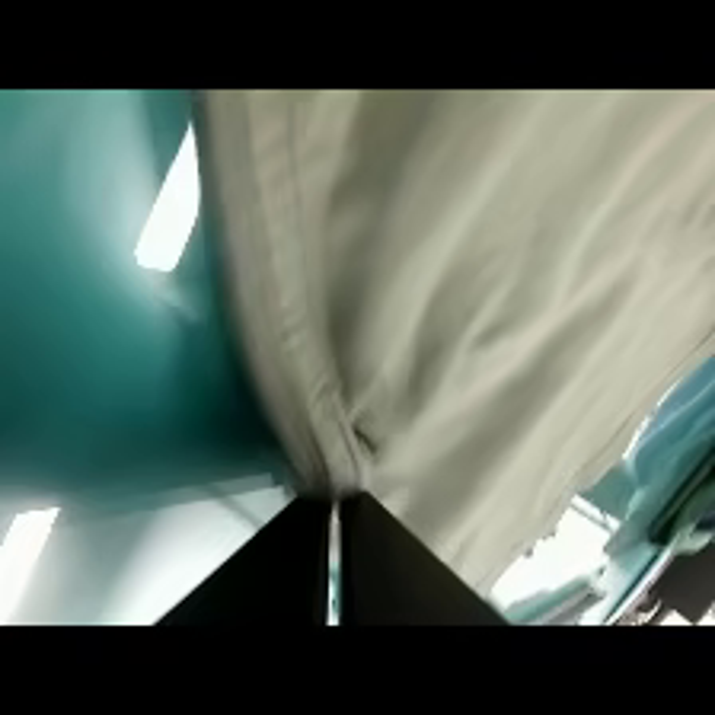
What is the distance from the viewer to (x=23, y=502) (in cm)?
12.0
